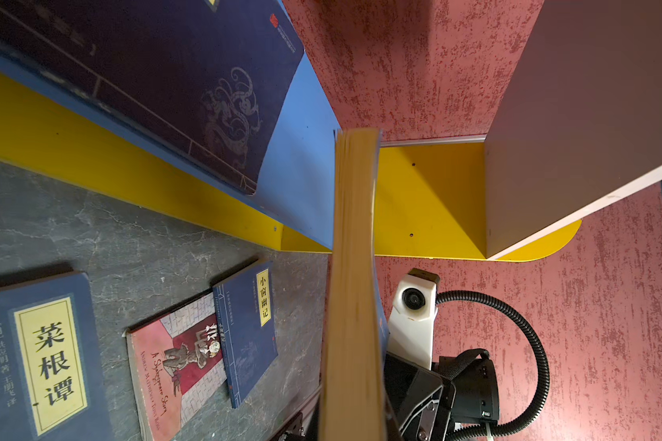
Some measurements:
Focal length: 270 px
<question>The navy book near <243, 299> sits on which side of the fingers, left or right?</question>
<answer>Left, no doubt.</answer>
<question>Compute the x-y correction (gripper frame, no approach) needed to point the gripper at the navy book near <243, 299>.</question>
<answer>It's 6.5 inches to the left and 7.3 inches down.</answer>
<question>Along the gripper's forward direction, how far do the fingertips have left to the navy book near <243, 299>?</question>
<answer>I'd say 11.0 inches.</answer>
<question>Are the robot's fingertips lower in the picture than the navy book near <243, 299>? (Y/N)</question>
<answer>Y.</answer>
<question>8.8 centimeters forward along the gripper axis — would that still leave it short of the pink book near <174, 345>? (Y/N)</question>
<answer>Y</answer>
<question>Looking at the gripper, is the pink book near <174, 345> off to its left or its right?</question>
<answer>It's left for the pink book near <174, 345>.</answer>
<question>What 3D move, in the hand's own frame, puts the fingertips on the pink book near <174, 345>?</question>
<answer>In the tool frame, the offset from the fingertips to the pink book near <174, 345> is 8.1 inches to the left, 6.4 inches down and 6.8 inches forward.</answer>
